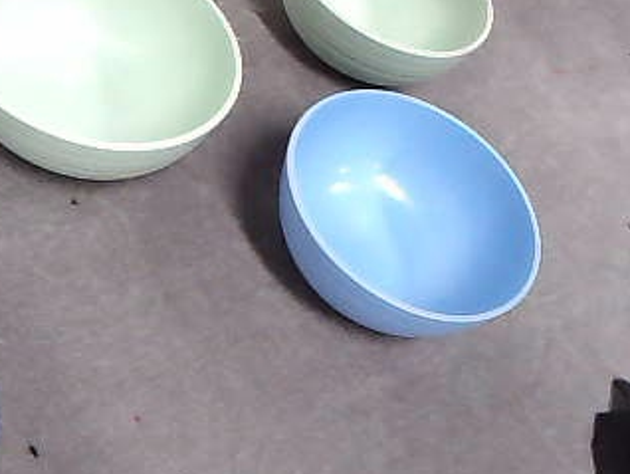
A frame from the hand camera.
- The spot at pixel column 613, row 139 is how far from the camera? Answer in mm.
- Estimated at 632 millimeters.
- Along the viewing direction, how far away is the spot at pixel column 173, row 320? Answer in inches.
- I'd estimate 16.1 inches.
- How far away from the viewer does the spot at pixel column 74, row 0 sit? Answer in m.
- That's 0.457 meters.
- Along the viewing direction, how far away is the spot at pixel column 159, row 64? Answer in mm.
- I'd say 466 millimeters.
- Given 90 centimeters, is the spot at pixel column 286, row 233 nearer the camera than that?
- yep
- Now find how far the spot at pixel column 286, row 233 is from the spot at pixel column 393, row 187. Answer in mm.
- About 95 millimeters.
